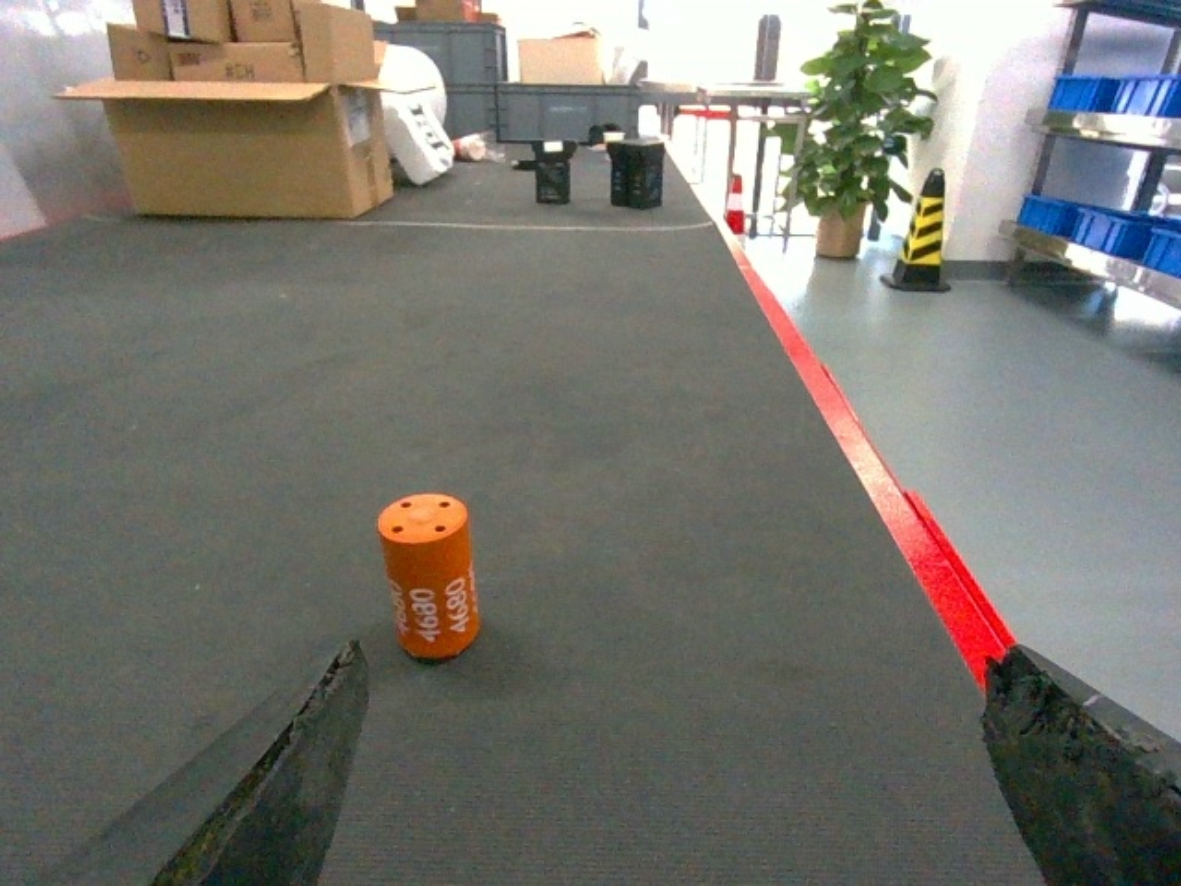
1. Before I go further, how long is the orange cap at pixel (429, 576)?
Roughly 8.8 cm.
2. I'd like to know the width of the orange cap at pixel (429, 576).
Something like 4.1 cm.
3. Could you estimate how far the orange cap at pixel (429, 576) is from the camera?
I'd say 36.1 cm.
